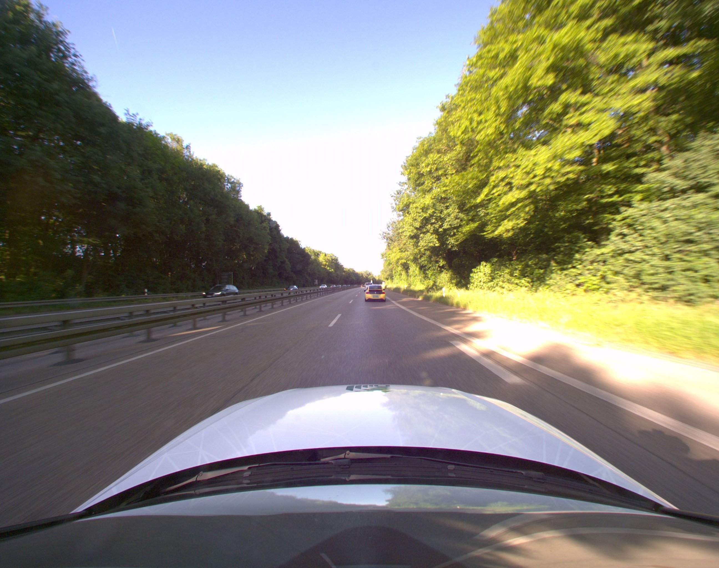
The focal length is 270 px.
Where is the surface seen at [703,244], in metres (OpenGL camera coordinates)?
(9.54, 1.06, -7.56)

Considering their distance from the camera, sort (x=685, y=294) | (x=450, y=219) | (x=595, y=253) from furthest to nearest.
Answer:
1. (x=450, y=219)
2. (x=595, y=253)
3. (x=685, y=294)

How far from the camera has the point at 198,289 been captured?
3871 centimetres

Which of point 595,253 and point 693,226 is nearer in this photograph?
point 693,226

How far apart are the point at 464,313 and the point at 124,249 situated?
32.0 meters

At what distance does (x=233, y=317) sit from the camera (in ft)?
43.4

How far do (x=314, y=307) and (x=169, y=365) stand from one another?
11905 millimetres

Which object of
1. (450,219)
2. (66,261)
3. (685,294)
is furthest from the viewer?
(66,261)

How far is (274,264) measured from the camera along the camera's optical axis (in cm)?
6415

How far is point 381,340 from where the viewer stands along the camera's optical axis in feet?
23.9

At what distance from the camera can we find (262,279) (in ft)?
200

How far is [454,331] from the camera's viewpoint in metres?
8.43

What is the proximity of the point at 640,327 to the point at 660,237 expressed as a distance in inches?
193

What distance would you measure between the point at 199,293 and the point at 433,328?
3332 cm

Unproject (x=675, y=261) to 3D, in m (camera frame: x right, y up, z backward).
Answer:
(9.55, 0.62, -8.27)

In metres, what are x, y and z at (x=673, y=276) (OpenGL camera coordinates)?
(9.33, 0.17, -8.13)

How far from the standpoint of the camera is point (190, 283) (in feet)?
122

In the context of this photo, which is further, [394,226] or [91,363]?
[394,226]

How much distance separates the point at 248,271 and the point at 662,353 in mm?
59517

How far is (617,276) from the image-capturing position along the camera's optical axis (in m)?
10.3

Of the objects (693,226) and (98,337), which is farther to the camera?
(693,226)

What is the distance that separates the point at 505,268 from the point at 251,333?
55.0ft

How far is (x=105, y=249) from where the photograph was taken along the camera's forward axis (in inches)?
1066
